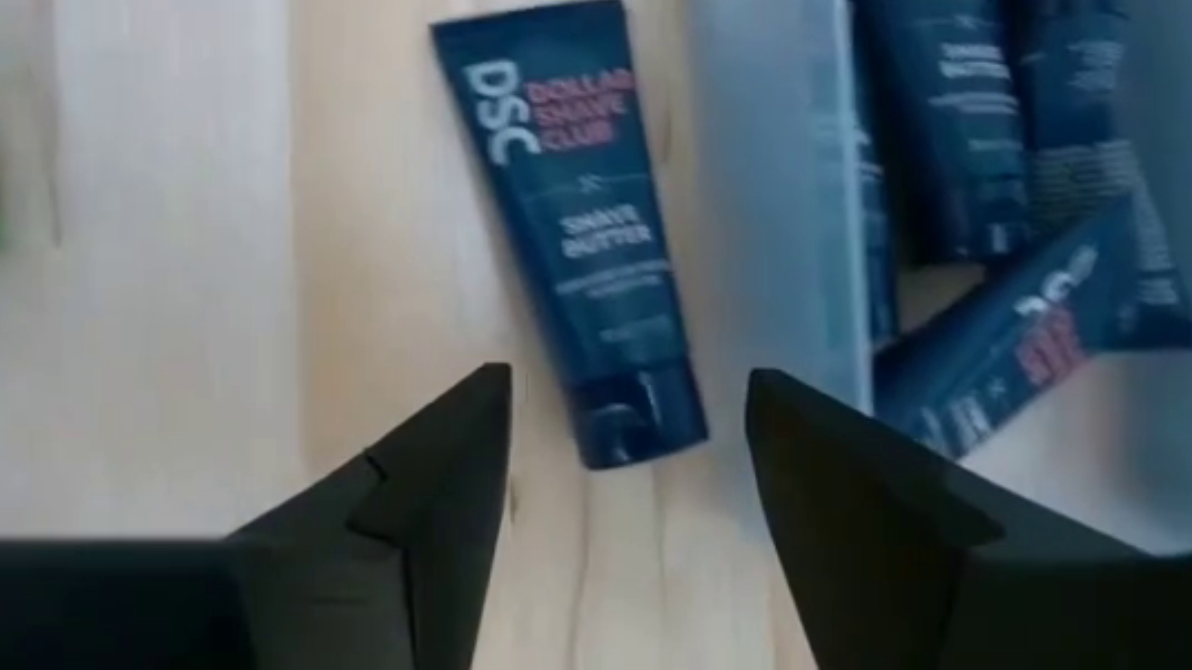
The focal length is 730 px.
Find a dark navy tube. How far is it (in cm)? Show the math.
Pixel: (540, 70)
Endpoints: (526, 9), (616, 465)
Apparent size = sqrt((616 - 526)**2 + (465 - 9)**2) = 465 px
Real size ~ 10.0 cm
Depth = focal length * real size / apparent size = 730 * 10.0 / 465 = 15.7 cm
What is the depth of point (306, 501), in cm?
6.4
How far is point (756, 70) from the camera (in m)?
0.14
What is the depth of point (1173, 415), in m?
0.18
